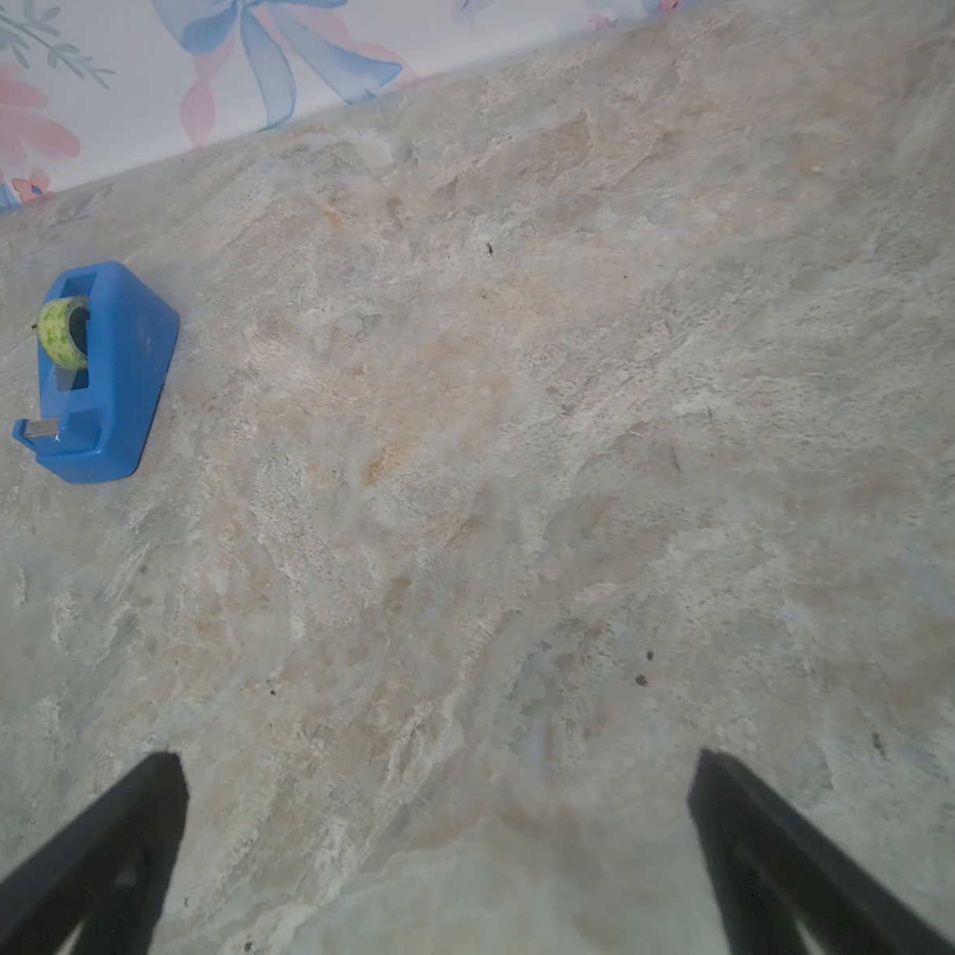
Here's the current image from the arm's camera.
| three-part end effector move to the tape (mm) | left by 215 / up by 31 / forward by 237 |
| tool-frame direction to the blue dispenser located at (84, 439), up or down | down |
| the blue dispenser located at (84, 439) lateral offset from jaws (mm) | left by 200 |
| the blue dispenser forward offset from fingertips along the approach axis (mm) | 205 |
